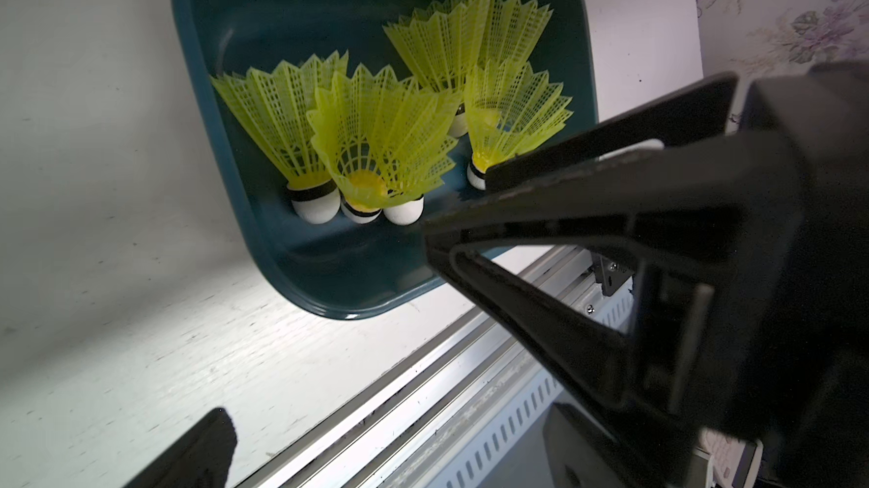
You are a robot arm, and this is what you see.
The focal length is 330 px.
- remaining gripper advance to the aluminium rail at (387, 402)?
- 0.094 meters
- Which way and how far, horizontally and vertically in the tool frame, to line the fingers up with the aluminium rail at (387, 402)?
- left by 0.005 meters; down by 0.114 meters
